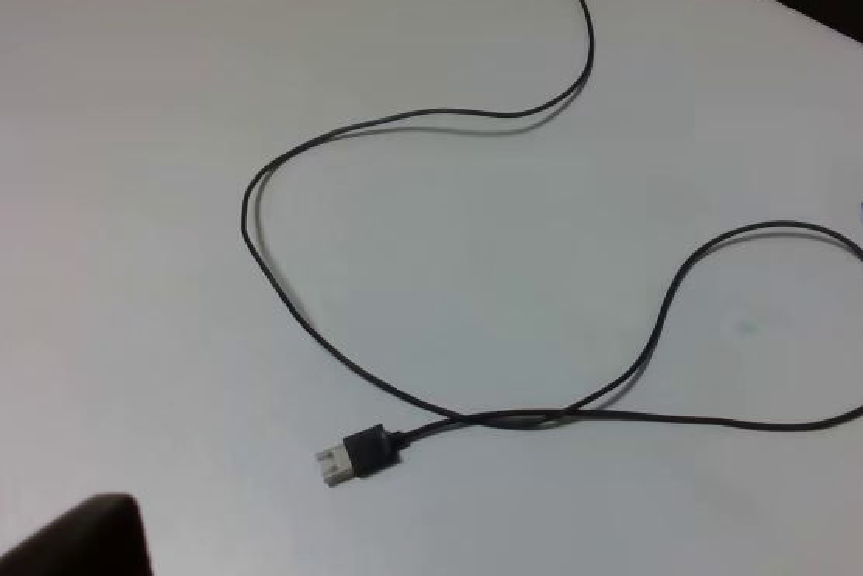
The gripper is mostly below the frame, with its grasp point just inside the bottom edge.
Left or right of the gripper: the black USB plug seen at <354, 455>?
That's left.
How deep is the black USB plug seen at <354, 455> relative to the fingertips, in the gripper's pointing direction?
206 mm along the approach axis.
